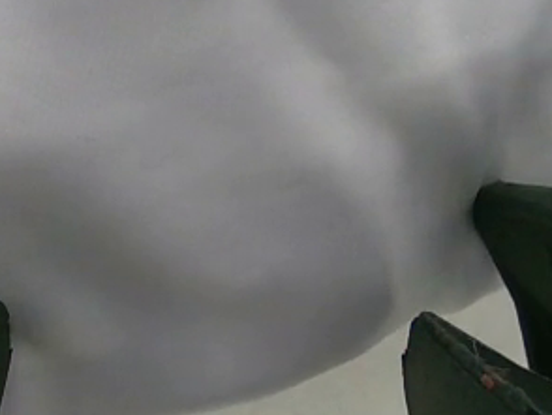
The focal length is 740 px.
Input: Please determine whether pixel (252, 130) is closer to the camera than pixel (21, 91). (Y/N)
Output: N
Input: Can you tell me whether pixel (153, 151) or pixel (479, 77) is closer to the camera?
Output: Pixel (153, 151)
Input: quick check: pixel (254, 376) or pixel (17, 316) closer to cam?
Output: Pixel (17, 316)
